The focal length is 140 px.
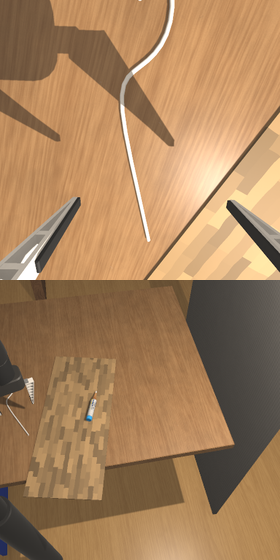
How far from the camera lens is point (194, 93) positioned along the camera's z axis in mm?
117

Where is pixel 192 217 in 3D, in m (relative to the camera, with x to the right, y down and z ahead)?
(0.055, 0.080, 0.143)

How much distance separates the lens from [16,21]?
0.356 feet

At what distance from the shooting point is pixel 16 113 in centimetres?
12.5

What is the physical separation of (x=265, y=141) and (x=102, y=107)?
0.488 ft

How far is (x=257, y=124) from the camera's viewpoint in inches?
4.76

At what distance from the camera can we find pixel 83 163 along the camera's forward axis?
5.26 inches

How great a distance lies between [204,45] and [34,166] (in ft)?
0.621

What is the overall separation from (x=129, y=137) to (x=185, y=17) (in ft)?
0.349

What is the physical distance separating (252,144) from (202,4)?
12.3 cm

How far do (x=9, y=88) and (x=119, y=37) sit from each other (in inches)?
4.22

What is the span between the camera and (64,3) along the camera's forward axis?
105 millimetres

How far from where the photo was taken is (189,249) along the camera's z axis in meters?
0.149

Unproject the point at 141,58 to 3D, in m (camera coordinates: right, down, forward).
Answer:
(0.002, -0.068, 0.112)

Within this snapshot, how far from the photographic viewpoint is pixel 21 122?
12.7 centimetres

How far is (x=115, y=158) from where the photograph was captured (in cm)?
13.2

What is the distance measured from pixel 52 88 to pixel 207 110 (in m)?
0.137

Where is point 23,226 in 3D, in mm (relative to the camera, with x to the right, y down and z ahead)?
(-126, 94, 151)
